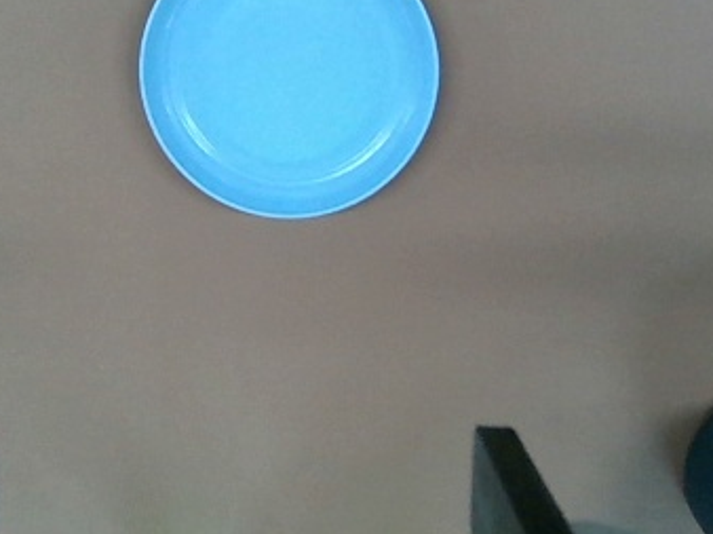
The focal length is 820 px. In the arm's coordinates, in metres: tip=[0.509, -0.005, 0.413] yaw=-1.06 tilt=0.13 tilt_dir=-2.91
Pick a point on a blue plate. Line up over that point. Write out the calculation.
Blue plate: pixel (292, 51)
Going straight down, the gripper lands at: (293, 91)
Error right in the picture ≈ 0.000 m
Error up in the picture ≈ 0.028 m
Picture right, in the arm's axes = (cos(yaw), sin(yaw)) = (cos(-1.06), sin(-1.06)) = (0.489, -0.872)
Picture up, in the arm's axes = (-sin(yaw), cos(yaw)) = (0.872, 0.489)
Move = error right · picture right + error up · picture up = 0.000 · (0.489, -0.872) + 0.028 · (0.872, 0.489) = (0.024, 0.014) m
Goal = tip + move = (0.509, -0.005) + (0.024, 0.014) = (0.533, 0.009) m
Length of the move = √(0.024² + 0.014²) = 0.028 m
Lined up already (within 0.02 m)? 0.028 ≥ 0.02, so no
